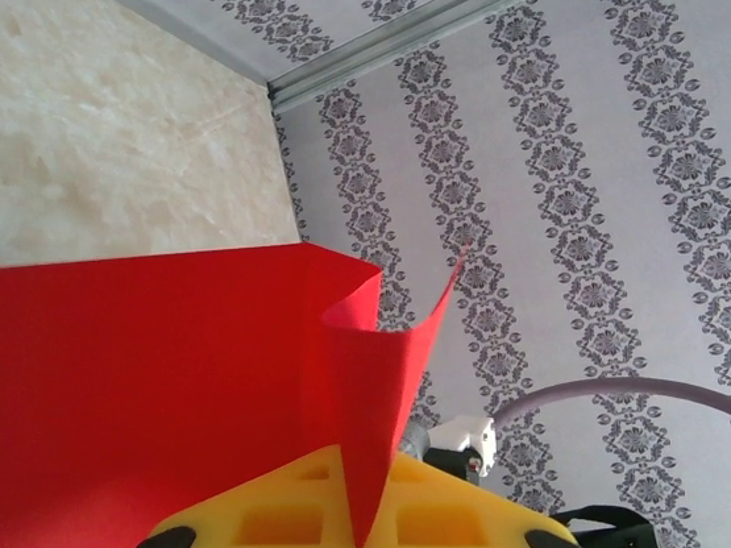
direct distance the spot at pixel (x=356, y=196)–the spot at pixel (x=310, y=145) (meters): 0.12
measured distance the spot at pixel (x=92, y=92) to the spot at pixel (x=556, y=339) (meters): 0.57
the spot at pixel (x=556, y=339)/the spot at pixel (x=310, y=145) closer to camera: spot at pixel (x=556, y=339)
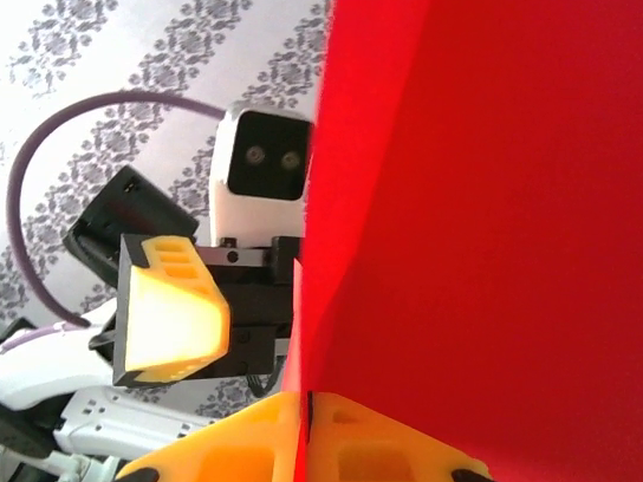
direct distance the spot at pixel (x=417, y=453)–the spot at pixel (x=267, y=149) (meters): 0.18
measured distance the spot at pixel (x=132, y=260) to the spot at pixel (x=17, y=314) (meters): 0.70
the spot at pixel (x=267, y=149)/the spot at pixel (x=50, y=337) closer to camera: spot at pixel (x=267, y=149)
